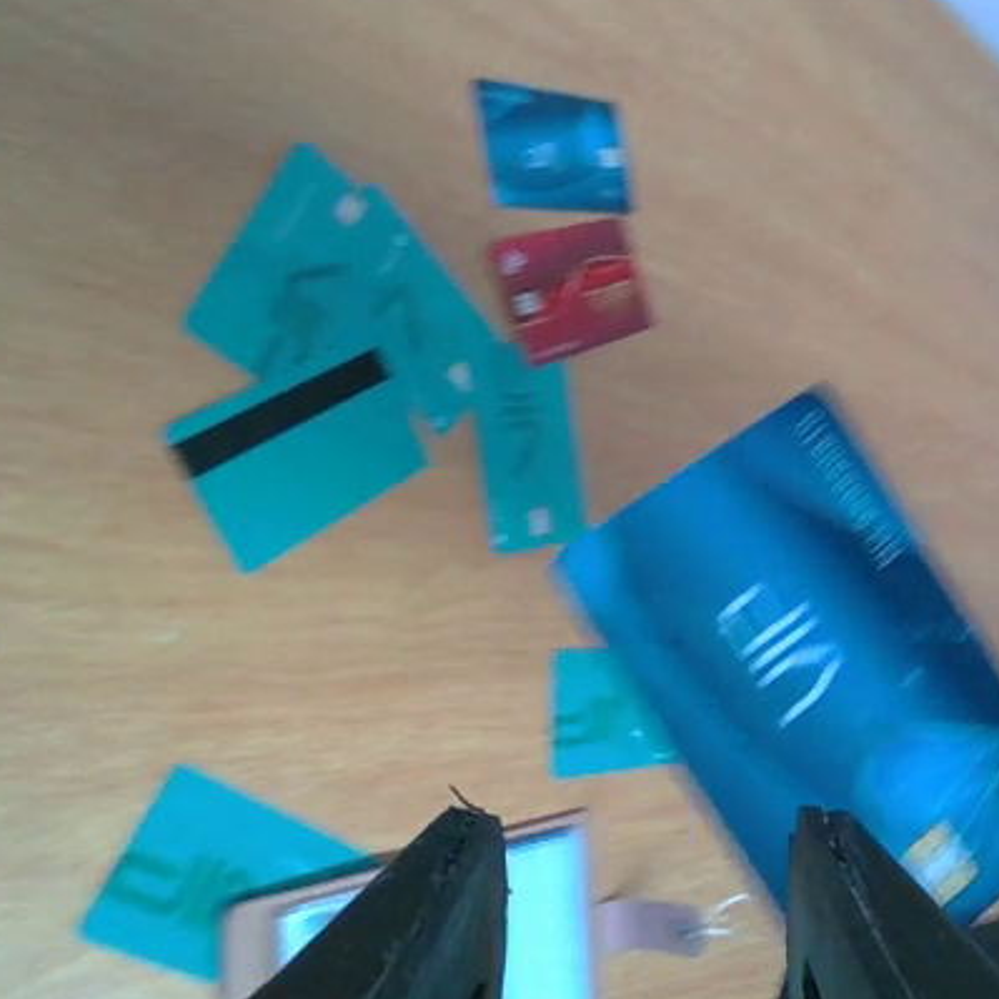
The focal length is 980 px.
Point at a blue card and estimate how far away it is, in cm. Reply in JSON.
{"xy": [211, 847], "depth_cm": 30.5}
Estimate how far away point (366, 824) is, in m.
0.34
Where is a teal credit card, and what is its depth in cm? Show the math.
Position in the image: (284, 459)
Opposite edges: (263, 380), (342, 517)
Size in the image = √((342 − 263)² + (517 − 380)²) = 158 px
Physical size ≈ 5.3 cm
Depth = focal length × physical size / size in the image = 980 × 5.3 / 158 = 32.9 cm
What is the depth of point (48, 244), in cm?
28.5
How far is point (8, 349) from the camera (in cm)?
27.6
